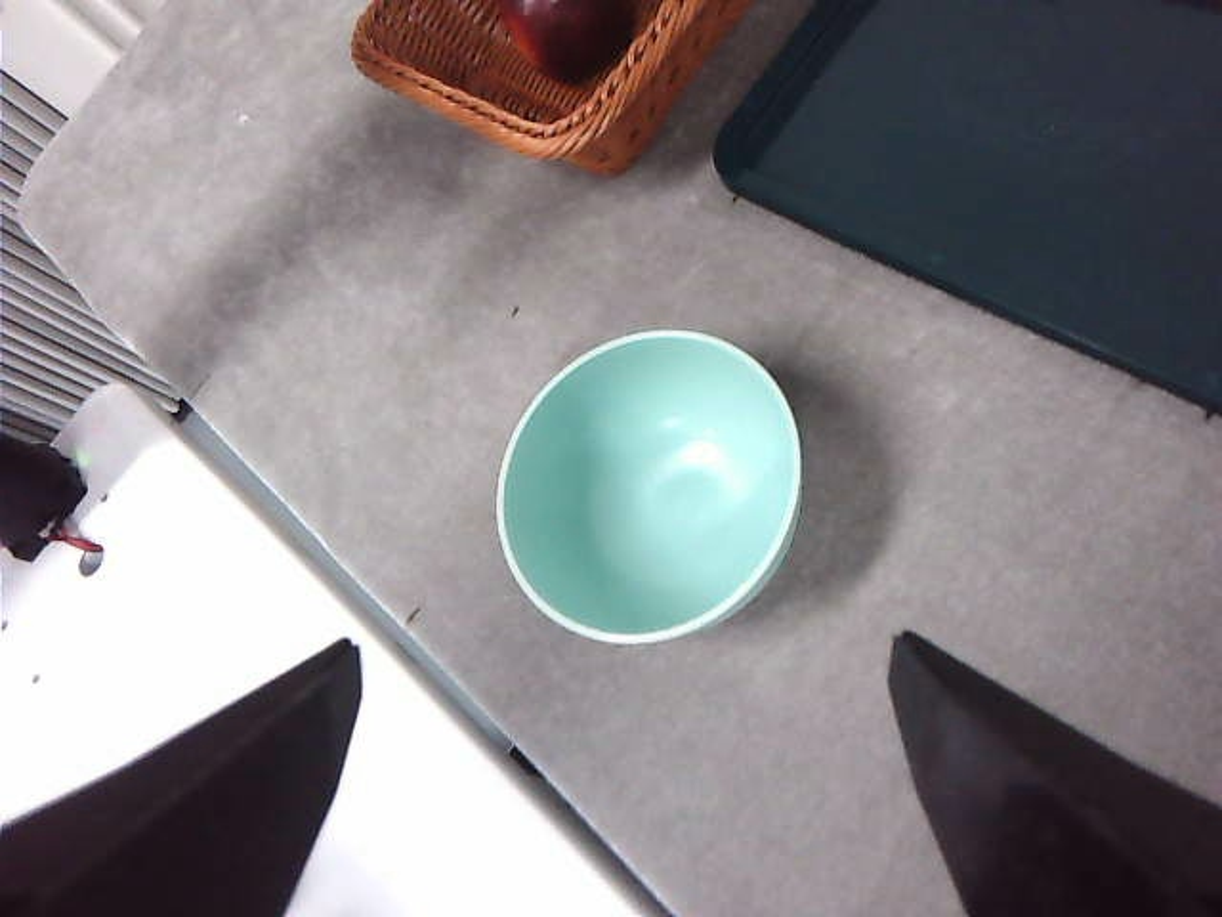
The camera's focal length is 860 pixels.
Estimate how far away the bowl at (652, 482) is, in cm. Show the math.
Real size: about 12.3 cm
Edges: (648, 333), (648, 640)
Size in pixels = 640 - 333 = 307 px
Distance = focal length * real size / size in pixels = 860 * 12.3 / 307 = 34.5 cm
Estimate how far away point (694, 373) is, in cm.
35.1
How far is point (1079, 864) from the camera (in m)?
0.08
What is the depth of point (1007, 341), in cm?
33.6
